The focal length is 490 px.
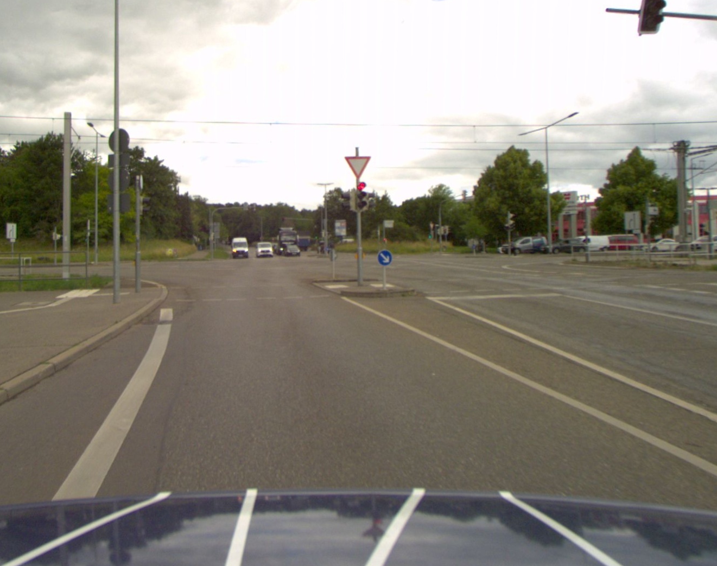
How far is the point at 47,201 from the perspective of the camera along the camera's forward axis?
5513cm

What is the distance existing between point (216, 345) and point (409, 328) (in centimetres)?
343

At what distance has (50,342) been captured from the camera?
7.11 m

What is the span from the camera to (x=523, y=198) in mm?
62443

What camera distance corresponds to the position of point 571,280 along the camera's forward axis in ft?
60.7

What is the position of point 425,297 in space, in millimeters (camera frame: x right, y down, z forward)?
(1528, 348, 13423)

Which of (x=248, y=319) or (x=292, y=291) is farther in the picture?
(x=292, y=291)

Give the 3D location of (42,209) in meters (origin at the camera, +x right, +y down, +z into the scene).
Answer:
(-41.70, -9.47, 57.45)

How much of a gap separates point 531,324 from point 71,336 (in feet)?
26.1

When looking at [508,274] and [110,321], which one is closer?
[110,321]

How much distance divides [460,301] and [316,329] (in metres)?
4.95

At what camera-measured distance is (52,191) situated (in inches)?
2207

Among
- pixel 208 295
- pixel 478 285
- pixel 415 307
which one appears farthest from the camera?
pixel 478 285

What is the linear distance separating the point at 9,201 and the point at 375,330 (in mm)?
64047

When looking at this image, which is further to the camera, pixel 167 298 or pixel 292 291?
pixel 292 291

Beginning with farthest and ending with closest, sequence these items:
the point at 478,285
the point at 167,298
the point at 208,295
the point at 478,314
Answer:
the point at 478,285, the point at 208,295, the point at 167,298, the point at 478,314

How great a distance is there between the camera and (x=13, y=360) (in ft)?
19.5

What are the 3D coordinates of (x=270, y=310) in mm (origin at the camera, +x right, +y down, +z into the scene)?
(-2134, 634, 11314)

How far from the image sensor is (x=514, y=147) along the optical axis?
212ft

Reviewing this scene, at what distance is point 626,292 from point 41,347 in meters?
13.5

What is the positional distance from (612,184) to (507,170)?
47.6ft

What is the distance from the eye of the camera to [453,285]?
1699 cm

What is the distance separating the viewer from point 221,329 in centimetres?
897
